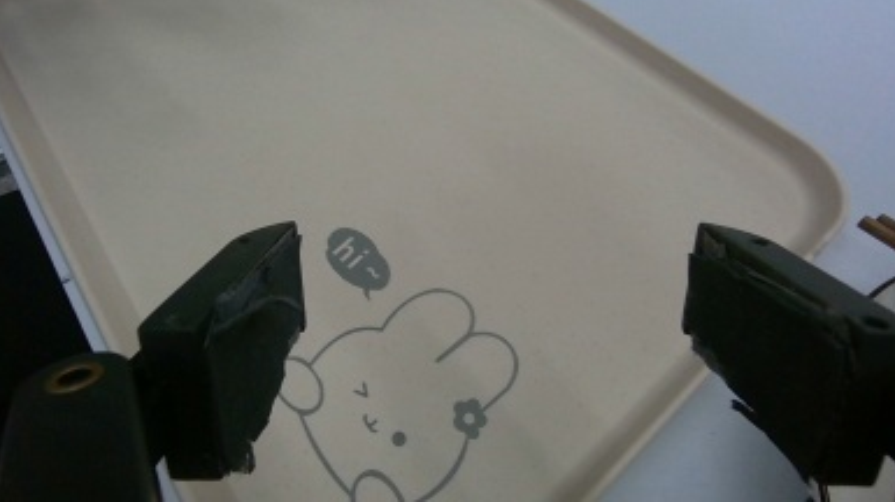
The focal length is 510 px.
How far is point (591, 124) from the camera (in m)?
0.237
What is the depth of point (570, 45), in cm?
26.7
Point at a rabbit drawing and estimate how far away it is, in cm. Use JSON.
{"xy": [407, 421], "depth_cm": 16.7}
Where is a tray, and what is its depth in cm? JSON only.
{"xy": [310, 96], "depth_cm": 24.9}
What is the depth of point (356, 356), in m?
0.178
